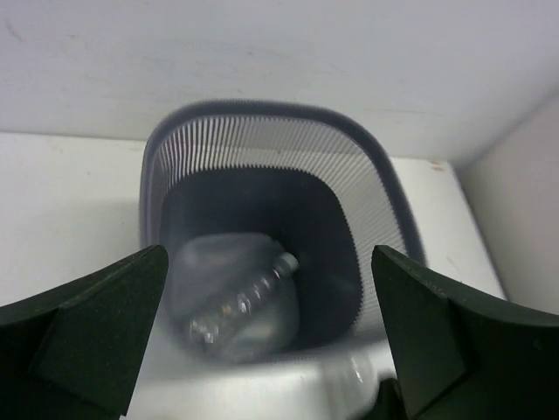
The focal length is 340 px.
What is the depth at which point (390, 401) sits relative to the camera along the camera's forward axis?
1.275 feet

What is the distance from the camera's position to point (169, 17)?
16.80 inches

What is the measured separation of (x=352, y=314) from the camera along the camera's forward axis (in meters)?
0.40

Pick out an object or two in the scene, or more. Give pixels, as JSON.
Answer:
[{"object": "grey mesh bin", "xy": [263, 118]}, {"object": "clear sunken bottle", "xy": [240, 306]}]

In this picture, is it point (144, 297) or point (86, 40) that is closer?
point (144, 297)

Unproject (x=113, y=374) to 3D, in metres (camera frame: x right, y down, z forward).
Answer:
(-0.052, 0.049, 0.103)

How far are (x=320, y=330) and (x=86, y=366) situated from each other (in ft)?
1.33

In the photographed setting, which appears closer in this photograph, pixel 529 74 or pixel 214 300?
pixel 214 300

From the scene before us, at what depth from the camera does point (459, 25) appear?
0.50m

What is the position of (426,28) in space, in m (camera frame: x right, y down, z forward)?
(0.213, -0.273, 0.496)

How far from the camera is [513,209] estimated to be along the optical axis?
0.75 m

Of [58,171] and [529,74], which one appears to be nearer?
[58,171]

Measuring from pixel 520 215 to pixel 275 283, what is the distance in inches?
22.03

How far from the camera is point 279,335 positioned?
21.40 inches

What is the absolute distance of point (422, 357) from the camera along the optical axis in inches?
3.83

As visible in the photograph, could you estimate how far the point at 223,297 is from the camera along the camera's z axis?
0.55 metres

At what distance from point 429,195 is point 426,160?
0.10m

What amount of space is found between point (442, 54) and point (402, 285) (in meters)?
0.56
